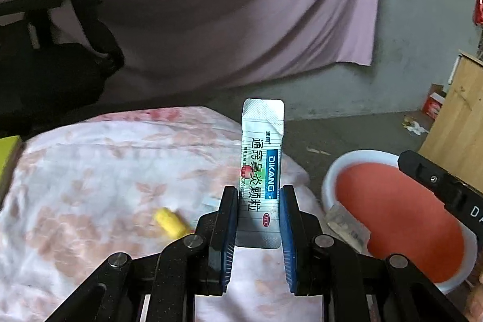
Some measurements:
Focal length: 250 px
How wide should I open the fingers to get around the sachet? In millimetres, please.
20 millimeters
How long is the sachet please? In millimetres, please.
79 millimeters
